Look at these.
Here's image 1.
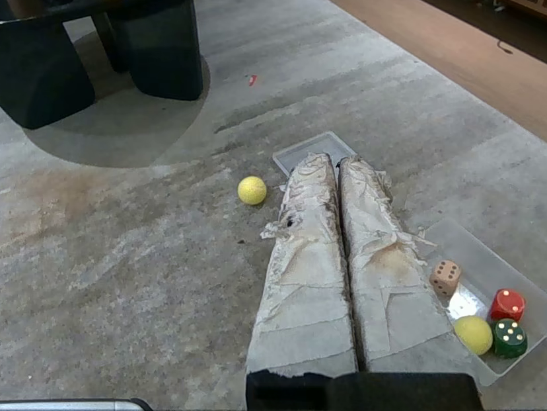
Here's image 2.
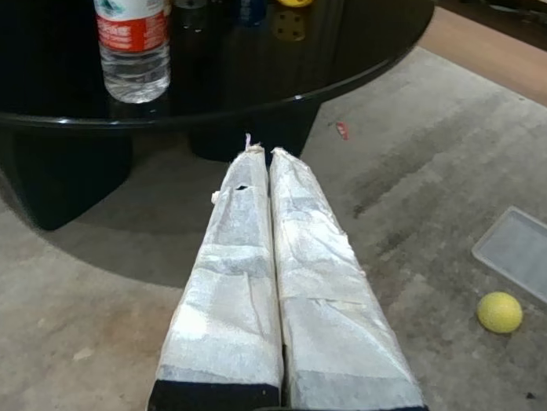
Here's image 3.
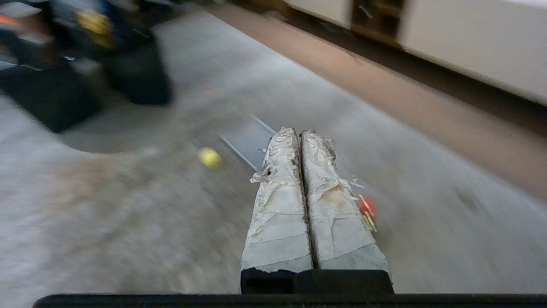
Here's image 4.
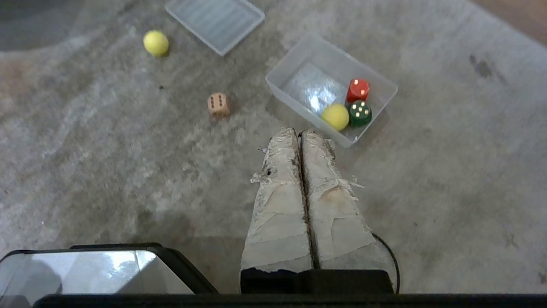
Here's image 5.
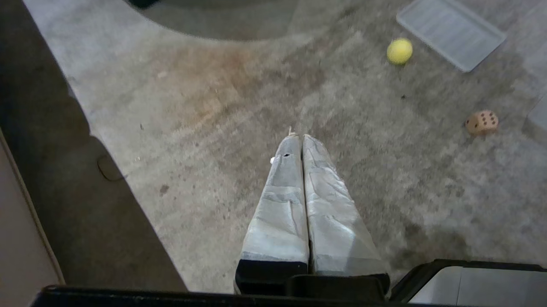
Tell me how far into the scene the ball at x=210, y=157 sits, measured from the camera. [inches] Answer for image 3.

approximately 39.6 inches

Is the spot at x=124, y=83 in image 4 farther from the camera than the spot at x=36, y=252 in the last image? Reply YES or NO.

YES

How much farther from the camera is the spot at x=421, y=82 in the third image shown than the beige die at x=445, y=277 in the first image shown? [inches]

22.5 inches

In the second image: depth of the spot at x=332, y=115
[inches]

approximately 49.6 inches

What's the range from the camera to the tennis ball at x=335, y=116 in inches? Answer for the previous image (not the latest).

approximately 25.0 inches

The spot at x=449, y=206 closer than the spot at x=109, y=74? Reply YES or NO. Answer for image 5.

YES

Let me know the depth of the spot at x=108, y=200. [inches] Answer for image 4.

approximately 27.2 inches

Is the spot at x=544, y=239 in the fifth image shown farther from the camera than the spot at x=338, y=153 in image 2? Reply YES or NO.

NO

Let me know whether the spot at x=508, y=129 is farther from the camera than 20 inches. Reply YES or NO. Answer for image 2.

YES

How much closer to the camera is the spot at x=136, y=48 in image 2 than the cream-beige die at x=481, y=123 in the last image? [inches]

8.1 inches

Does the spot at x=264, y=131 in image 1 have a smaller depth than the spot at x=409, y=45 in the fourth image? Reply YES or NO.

NO

